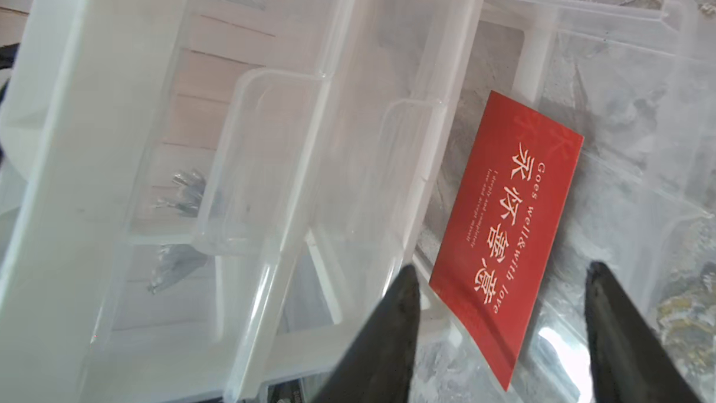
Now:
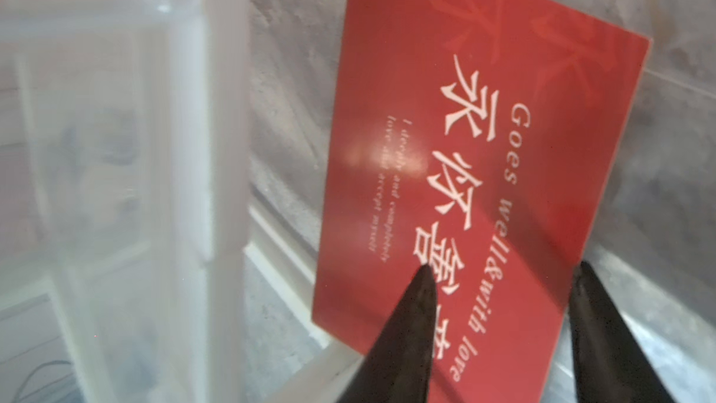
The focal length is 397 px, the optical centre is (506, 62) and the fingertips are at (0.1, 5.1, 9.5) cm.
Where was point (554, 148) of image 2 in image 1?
[550, 183]
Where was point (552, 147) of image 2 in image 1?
[550, 182]
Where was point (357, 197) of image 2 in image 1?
[467, 211]
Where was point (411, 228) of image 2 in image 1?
[488, 227]
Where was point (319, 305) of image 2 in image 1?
[434, 276]
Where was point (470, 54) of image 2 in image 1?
[525, 142]
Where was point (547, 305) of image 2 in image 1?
[538, 266]
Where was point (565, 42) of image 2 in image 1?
[559, 137]
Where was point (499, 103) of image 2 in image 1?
[534, 163]
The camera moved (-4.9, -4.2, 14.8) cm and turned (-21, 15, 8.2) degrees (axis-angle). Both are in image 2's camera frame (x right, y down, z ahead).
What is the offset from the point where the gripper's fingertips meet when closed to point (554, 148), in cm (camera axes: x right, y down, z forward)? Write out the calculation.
Match in image 1: (550, 183)
Lens distortion: small, but non-square pixels can throw off triangulation
Estimated depth ≈ 10.1 cm
Right of the camera = (x - centre x) · depth / focal length = (554 - 506) · 10.1 / 397 = 1.2 cm
Down from the camera = (y - centre y) · depth / focal length = (148 - 62) · 10.1 / 397 = 2.2 cm
From the fingertips = (right, down, depth) - fingertips = (1.2, 2.2, 10.1) - (0.1, 5.1, 9.5) = (1.1, -2.9, 0.6) cm
Between the fingers? no
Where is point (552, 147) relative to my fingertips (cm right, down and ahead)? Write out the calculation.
Match in image 1: (550, 182)
Lens distortion: small
Corrected for the turn = (550, 182) rotated by (21, -15, -8.2) degrees = (451, 33)
Parallax in y = 33 - 147 = -114 px
Pixels from centre = 33 - 62 = -29 px
Depth = (focal length · move down - pixels from centre · move ahead) / parallax = (397 · (-4.2) - (-29) · 14.8) / (-114) = (-1667.4 - (-429.2)) / (-114) = -1238.2 / (-114) = 10.9 cm
Right of the camera = (x - centre x) · depth / focal length = (552 - 506) · 10.9 / 397 = 1.3 cm
Down from the camera = (y - centre y) · depth / focal length = (147 - 62) · 10.9 / 397 = 2.3 cm
From the fingertips = (right, down, depth) - fingertips = (1.3, 2.3, 10.9) - (0.1, 5.1, 9.5) = (1.2, -2.8, 1.4) cm
Between the fingers? no
